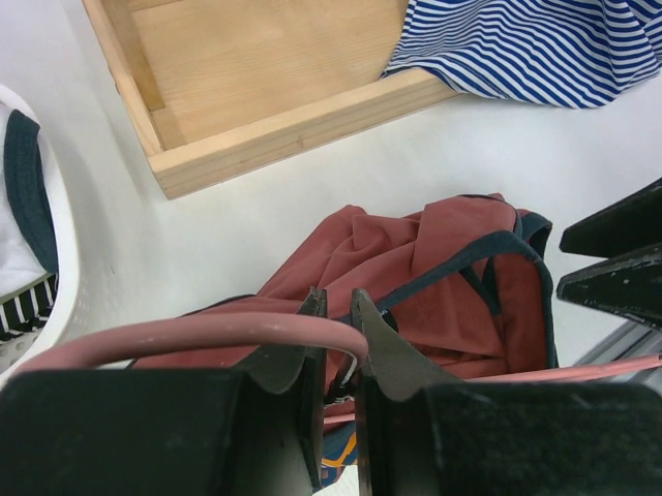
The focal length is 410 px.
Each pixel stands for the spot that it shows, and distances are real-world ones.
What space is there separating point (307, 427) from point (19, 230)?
274 millimetres

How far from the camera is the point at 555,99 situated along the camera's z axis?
0.45 metres

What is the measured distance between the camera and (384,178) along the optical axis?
0.40 m

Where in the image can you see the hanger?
[207, 333]

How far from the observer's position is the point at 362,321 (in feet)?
0.36

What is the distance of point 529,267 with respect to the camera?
275 millimetres

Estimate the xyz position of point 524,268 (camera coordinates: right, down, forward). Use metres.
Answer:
(0.130, 0.014, 0.278)

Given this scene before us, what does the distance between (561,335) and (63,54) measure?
1.826ft

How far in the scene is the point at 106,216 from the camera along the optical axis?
1.156 ft

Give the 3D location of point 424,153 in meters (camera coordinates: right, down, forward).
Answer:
(0.091, -0.098, 0.417)

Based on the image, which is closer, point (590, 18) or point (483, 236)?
point (483, 236)

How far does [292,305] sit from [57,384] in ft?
0.80

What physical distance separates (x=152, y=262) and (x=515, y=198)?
13.96 inches

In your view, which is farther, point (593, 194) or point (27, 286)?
point (593, 194)

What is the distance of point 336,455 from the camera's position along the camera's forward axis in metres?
0.26

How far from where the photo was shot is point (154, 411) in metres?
0.03

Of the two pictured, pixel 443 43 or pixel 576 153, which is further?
pixel 576 153

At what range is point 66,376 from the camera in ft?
0.11
